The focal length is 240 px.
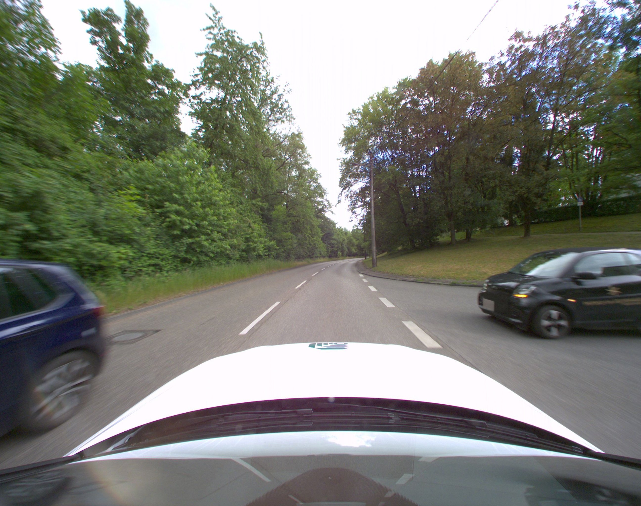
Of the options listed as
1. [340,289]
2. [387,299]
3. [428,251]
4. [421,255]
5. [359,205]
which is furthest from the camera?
[359,205]

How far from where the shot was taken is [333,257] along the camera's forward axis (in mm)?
68629

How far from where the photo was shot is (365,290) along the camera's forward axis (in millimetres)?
9963

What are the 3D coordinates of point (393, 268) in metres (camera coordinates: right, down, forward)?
(4.82, 1.20, 17.00)

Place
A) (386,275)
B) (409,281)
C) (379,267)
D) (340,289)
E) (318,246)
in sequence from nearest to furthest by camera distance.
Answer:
(340,289) < (409,281) < (386,275) < (379,267) < (318,246)

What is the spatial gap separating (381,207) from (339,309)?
21.9m

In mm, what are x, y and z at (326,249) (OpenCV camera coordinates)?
(244, -513, 59787)

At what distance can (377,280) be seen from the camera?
44.6 feet

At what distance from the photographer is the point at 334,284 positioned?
1207 centimetres

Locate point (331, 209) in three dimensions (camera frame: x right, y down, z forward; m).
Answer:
(1.70, -10.99, 63.43)

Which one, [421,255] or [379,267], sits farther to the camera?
[421,255]

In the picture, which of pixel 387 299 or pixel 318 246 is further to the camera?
pixel 318 246

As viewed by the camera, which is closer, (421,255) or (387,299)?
(387,299)

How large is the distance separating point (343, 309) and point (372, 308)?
834mm

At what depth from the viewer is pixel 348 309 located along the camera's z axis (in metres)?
6.59

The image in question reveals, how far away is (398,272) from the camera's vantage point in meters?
15.6

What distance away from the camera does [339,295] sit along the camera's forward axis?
8.85 meters

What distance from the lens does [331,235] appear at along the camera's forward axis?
206 ft

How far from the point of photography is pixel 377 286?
11.2m

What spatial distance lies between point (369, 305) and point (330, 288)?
11.9ft

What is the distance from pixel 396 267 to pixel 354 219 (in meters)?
13.3

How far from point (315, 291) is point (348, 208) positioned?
18571 millimetres

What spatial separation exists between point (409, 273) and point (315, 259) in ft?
107
